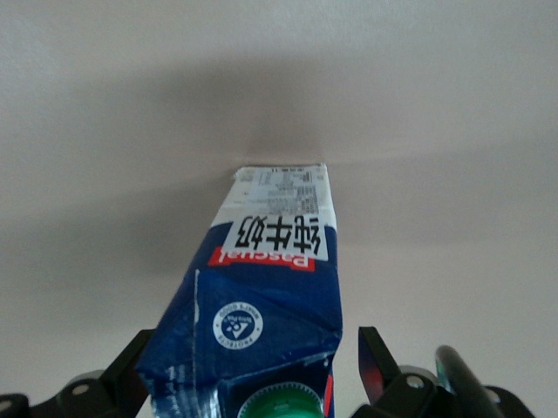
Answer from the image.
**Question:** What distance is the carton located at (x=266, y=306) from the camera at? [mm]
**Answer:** 128 millimetres

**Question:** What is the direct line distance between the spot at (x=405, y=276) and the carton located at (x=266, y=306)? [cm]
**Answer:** 24.6 centimetres

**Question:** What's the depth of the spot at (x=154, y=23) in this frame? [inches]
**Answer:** 9.4 inches

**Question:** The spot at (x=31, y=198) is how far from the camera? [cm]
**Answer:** 30.6 centimetres

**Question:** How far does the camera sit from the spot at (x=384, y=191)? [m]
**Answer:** 0.293 metres

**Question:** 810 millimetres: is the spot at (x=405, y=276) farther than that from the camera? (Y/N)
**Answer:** N

